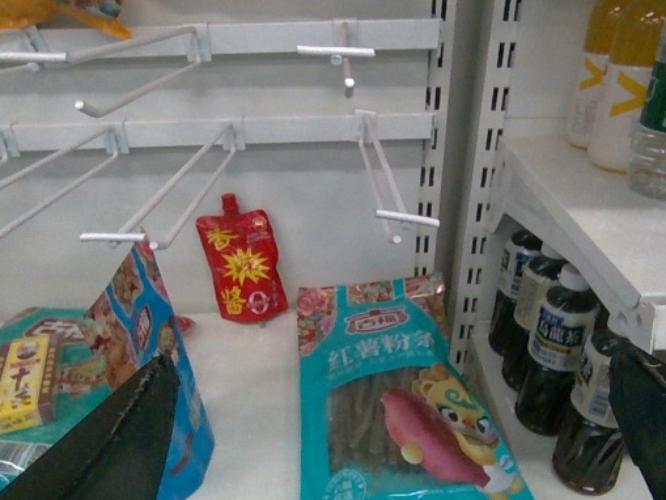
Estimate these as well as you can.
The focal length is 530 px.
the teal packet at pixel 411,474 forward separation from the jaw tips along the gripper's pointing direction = 8.9 in.
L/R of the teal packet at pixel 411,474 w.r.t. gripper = Right.
